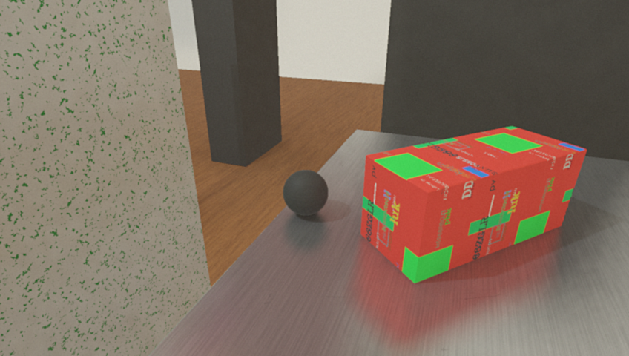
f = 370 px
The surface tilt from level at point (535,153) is 0°.
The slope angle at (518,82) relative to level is 90°.
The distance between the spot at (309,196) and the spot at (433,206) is 11.9 cm.
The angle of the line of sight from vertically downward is 65°.
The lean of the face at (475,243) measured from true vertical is 0°.
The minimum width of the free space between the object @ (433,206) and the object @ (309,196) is 4.1 cm.
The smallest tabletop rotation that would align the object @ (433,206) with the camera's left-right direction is 27°.
